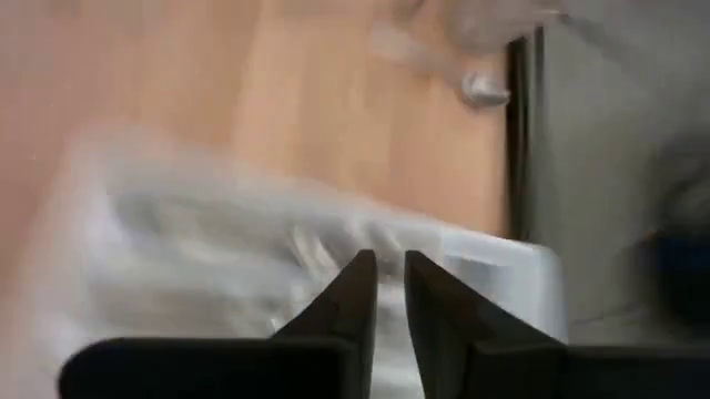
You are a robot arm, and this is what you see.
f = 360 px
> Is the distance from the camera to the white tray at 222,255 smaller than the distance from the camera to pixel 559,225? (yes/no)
yes
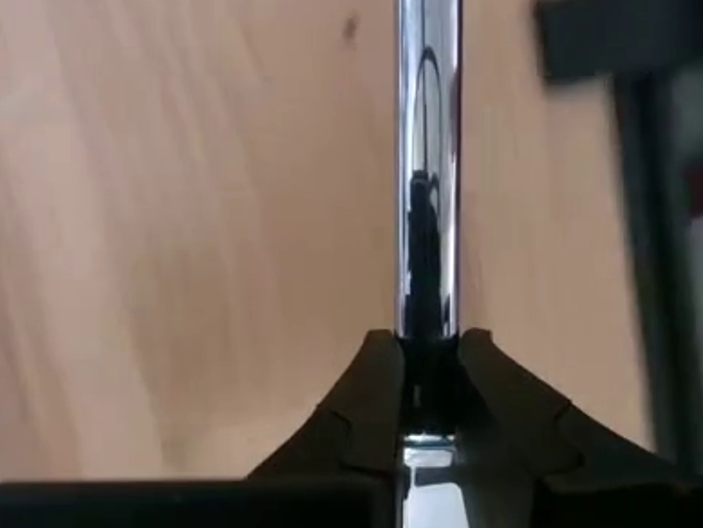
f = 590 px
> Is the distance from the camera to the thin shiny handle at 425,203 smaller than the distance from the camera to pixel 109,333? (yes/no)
yes
